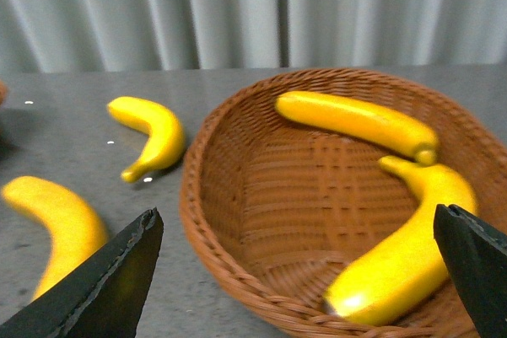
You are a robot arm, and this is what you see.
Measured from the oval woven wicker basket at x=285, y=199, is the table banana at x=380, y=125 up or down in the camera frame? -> Up.
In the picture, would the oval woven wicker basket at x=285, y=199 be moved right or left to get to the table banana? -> Right.
